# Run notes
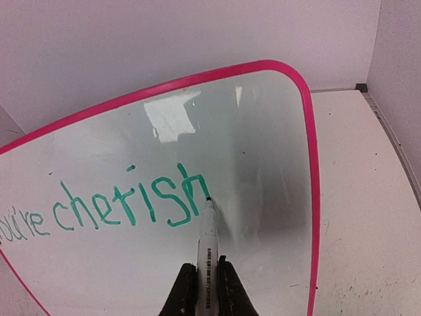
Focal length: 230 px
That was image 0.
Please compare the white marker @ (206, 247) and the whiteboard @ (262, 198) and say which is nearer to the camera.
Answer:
The white marker.
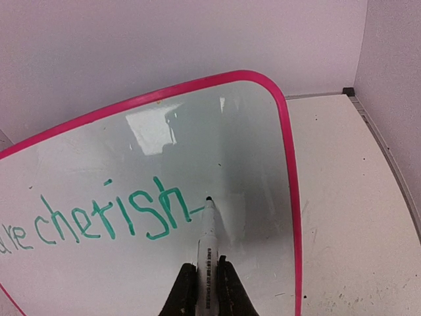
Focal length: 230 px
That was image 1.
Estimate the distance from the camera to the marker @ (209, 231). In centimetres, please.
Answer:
Roughly 11.0 centimeters.
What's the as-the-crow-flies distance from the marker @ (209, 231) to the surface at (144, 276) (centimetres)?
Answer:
Roughly 8.6 centimeters.
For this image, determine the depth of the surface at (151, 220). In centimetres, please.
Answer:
Roughly 14.1 centimeters.
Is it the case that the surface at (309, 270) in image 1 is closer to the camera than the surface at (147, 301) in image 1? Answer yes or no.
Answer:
No.
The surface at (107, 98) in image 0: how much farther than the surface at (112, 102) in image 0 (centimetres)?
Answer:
Roughly 45.1 centimeters.
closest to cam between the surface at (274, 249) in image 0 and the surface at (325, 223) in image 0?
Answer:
The surface at (274, 249) in image 0.
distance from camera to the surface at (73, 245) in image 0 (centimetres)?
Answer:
Roughly 16.6 centimeters.
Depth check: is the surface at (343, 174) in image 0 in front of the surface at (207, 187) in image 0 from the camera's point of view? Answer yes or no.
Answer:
No.
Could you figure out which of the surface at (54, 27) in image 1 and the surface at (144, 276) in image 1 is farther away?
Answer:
The surface at (54, 27) in image 1.
